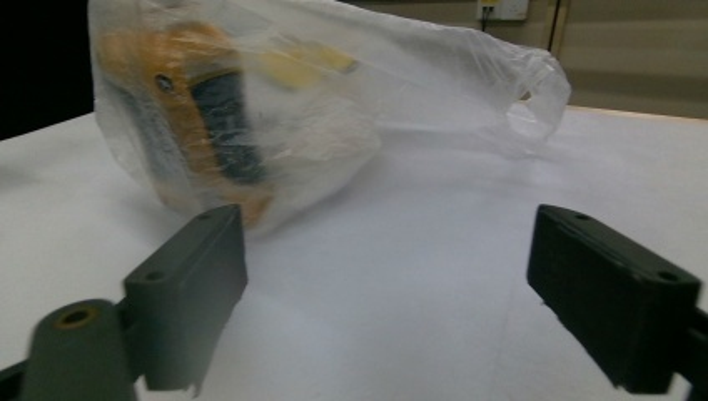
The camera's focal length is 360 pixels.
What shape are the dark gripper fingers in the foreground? They are chunky, block-like shapes with flat sides.
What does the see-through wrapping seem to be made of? Thin, clear plastic
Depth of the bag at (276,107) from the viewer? Around 0.252 m.
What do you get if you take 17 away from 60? 43
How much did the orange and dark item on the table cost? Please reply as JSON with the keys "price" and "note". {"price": null, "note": "The photo can't show what it cost."}
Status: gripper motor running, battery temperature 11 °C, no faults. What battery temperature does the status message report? The status message reports a battery temperature of 11 °C.
